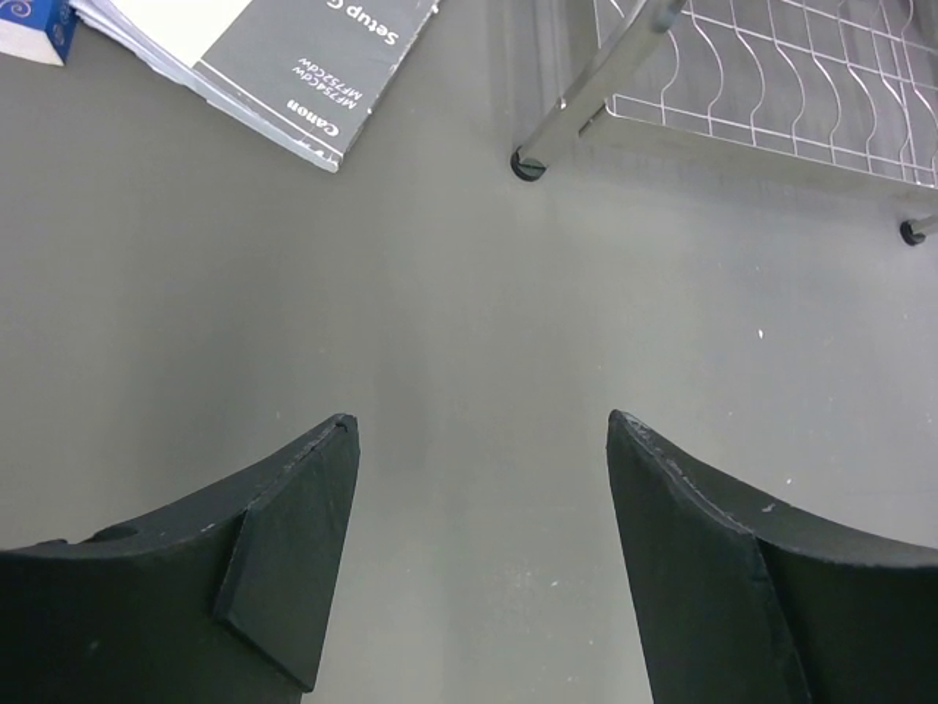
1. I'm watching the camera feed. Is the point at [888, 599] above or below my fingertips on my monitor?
The point at [888, 599] appears below the fingertips in the camera image.
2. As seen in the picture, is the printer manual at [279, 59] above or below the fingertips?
The printer manual at [279, 59] appears above the fingertips in the picture.
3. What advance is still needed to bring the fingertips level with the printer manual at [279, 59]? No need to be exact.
Approximately 10 inches.
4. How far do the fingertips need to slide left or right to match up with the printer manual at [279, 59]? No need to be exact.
Just about 5 inches left.
